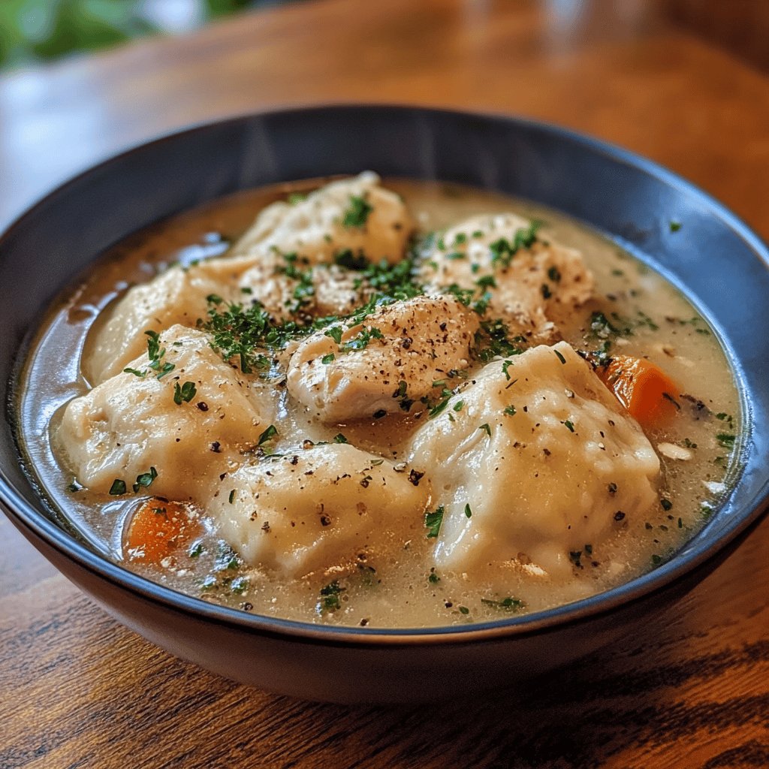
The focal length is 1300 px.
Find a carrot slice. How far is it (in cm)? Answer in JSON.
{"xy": [641, 388], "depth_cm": 32.9}
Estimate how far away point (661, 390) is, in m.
0.332
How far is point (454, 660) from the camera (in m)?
0.248
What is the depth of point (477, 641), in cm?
24.4
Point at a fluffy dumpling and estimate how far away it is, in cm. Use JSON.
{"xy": [535, 462], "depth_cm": 29.2}
